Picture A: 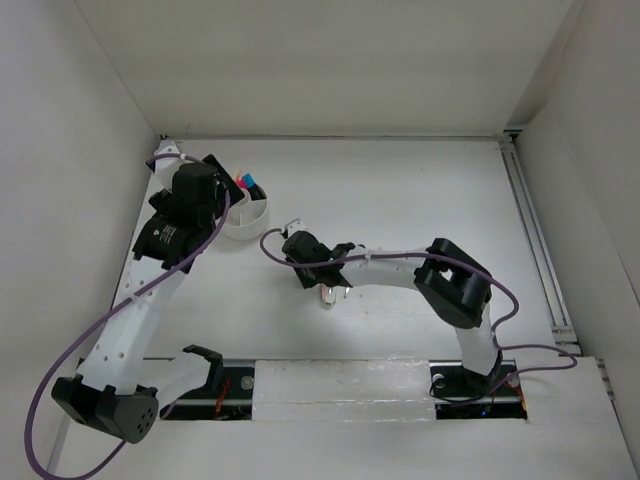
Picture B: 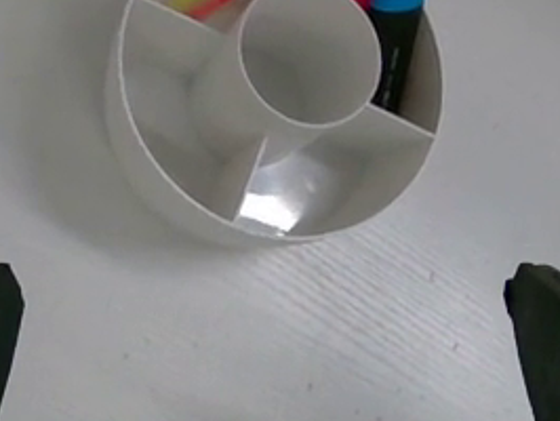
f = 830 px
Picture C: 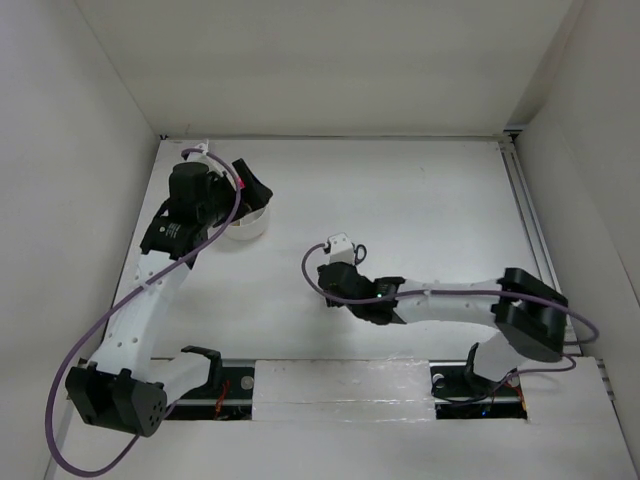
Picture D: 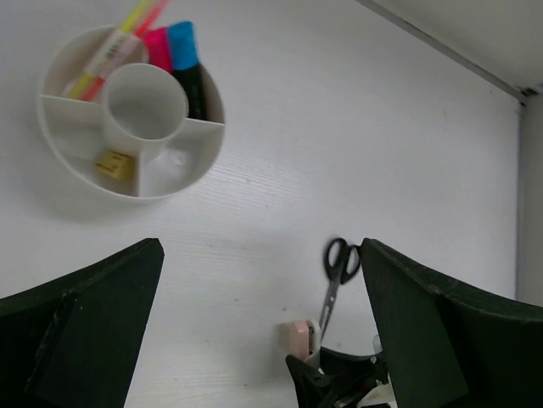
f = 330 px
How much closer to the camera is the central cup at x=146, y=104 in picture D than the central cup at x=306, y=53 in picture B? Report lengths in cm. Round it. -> 8cm.
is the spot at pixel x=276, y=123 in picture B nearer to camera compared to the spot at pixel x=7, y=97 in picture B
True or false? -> True.
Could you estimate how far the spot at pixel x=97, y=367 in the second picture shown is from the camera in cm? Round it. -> 41cm.
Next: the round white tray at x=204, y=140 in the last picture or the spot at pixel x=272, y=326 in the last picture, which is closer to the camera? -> The round white tray at x=204, y=140 in the last picture.
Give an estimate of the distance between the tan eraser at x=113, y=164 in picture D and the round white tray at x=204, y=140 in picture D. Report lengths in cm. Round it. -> 9cm.
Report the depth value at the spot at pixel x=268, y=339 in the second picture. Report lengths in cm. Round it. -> 43cm.
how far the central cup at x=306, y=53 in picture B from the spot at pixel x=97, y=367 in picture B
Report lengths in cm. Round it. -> 18cm.
